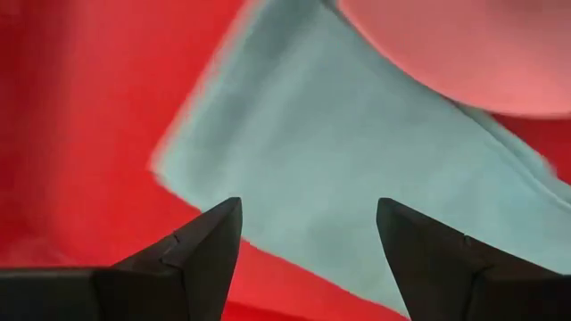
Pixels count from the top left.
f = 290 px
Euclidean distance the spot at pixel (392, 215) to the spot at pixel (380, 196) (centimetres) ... 5.8
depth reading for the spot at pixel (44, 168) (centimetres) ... 14.7
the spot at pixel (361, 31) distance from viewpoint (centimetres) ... 12.2
